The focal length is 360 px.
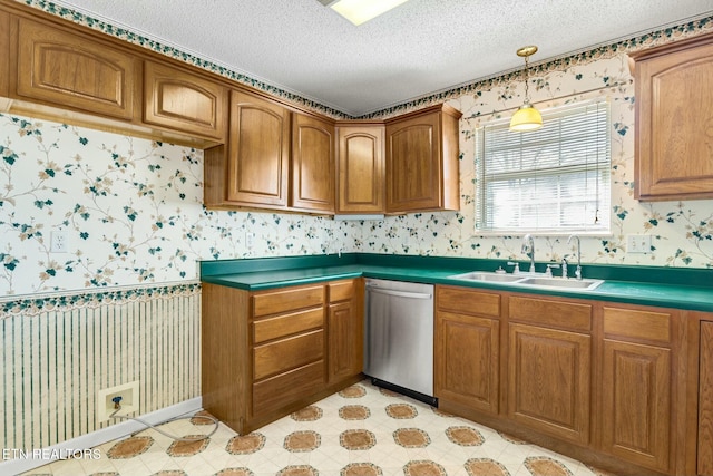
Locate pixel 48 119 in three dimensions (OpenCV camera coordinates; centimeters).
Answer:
(-158, -61, 184)

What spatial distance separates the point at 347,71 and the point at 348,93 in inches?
17.2

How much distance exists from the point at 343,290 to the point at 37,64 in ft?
6.84

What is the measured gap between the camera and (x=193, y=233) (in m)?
2.46

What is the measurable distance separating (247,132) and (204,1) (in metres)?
0.75

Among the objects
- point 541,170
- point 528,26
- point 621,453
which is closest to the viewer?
point 621,453

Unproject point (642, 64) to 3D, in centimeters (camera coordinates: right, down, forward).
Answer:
(154, -94, 193)

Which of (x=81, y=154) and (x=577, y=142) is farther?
(x=577, y=142)

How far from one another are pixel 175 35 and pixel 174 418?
8.02ft

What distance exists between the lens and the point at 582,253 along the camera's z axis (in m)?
2.41

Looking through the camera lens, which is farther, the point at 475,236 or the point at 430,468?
the point at 475,236

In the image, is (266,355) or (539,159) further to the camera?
(539,159)

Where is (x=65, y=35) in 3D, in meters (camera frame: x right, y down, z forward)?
(-1.36, -0.94, 1.66)

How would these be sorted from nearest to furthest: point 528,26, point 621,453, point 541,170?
point 621,453
point 528,26
point 541,170

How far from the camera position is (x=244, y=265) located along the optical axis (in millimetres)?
2729

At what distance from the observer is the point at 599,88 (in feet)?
7.69

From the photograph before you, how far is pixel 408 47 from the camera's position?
2357mm

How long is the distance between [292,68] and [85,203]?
64.7 inches

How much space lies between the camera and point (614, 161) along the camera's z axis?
2.30 m

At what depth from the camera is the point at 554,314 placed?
6.38ft

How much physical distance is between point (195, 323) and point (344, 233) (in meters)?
1.67

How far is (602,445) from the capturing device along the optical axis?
1807mm

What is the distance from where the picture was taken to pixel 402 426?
2232 mm
